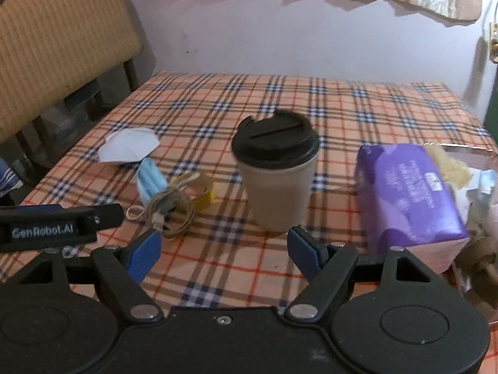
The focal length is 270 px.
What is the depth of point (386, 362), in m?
0.035
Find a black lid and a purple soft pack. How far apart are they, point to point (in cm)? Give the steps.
Black lid: at (282, 140), depth ≈ 23.6 cm
Purple soft pack: at (405, 203), depth ≈ 21.7 cm
Difference in the image plane ≈ 13.6 cm
Depth difference = 23.6 − 21.7 = 1.9 cm
Total distance = √(difference in the image plane² + depth difference²) = √(13.6² + 1.9²) = 13.7 cm
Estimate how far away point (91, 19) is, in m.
0.807
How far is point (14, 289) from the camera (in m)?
0.053
